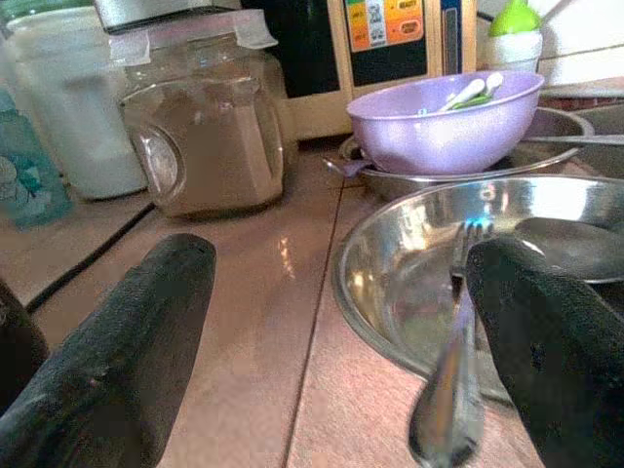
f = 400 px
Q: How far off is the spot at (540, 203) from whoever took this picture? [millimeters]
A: It's roughly 216 mm from the lens.
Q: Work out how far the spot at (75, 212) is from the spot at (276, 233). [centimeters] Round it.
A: About 27 cm apart.
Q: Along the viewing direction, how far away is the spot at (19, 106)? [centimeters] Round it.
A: The spot at (19, 106) sits about 42 cm away.
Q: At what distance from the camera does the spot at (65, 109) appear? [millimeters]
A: The camera is 398 mm from the spot at (65, 109).
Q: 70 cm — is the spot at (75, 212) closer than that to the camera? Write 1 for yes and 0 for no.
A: 1
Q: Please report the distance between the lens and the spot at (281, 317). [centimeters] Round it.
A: 21 cm from the camera.
